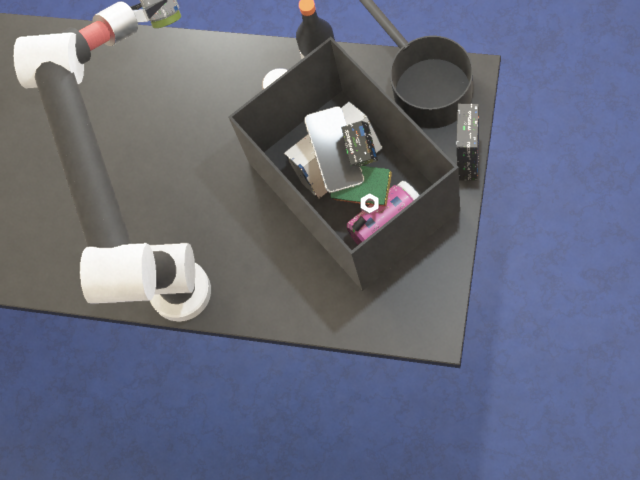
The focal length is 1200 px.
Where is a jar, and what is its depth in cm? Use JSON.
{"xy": [163, 13], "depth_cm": 237.6}
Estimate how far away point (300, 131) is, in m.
2.545
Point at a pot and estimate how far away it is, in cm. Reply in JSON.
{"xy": [427, 75], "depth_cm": 255.2}
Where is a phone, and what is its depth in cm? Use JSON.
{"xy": [332, 150], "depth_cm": 234.4}
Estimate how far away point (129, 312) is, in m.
2.455
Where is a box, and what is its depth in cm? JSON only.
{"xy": [359, 143], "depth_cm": 228.0}
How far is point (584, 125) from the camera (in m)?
3.476
